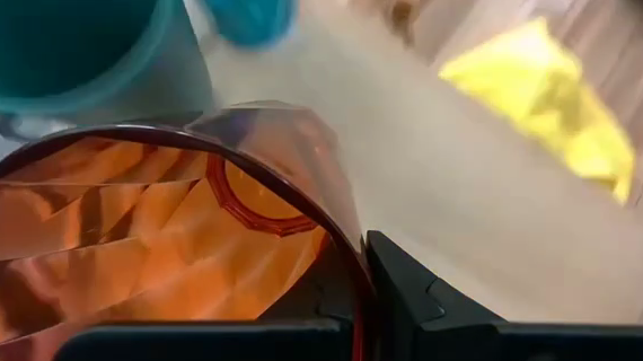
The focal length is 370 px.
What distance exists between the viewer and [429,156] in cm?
24.9

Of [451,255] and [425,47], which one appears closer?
[451,255]

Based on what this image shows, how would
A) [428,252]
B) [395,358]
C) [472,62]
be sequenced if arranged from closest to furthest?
[395,358] → [428,252] → [472,62]

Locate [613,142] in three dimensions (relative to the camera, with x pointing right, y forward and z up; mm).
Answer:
(323, 391, 42)

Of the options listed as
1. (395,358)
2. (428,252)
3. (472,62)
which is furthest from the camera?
(472,62)

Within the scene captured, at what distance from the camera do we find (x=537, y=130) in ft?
1.233

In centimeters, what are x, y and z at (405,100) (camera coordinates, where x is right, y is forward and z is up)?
(5.9, 25.3, 5.5)

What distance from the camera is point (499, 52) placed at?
38.7 cm

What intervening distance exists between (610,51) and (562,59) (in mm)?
109

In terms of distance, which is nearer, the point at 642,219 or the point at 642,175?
the point at 642,219

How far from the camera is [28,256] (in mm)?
109

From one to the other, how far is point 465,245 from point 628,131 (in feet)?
1.069

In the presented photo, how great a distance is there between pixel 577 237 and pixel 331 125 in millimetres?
187

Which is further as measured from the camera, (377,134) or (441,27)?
(441,27)

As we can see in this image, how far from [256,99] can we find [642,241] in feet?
0.942

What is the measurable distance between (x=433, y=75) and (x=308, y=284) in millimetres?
224

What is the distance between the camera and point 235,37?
242 mm

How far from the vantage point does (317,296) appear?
0.217 feet

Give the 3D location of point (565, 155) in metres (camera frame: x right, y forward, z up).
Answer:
(0.266, 0.386, 0.028)

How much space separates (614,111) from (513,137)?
0.872 ft

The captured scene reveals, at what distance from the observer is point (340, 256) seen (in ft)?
0.275

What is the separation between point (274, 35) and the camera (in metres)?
0.246

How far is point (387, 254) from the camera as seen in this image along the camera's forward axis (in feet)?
0.281
